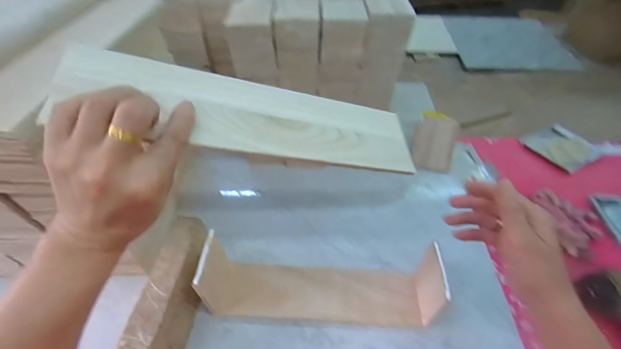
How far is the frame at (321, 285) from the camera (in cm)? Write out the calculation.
Edge pixels: (195, 272), (448, 285)
Real size ~ 39.3 cm
Size in pixels = sqrt((448 - 195)**2 + (285 - 272)**2) = 253 px
Focal length ~ 300 px
Depth = focal length * real size / size in pixels = 300 * 39.3 / 253 = 46.6 cm
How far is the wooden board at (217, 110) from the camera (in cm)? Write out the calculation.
Edge pixels: (52, 84), (403, 134)
Real size ~ 35.1 cm
Size in pixels = sqrt((403 - 52)**2 + (134 - 84)**2) = 355 px
Depth = focal length * real size / size in pixels = 300 * 35.1 / 355 = 29.7 cm
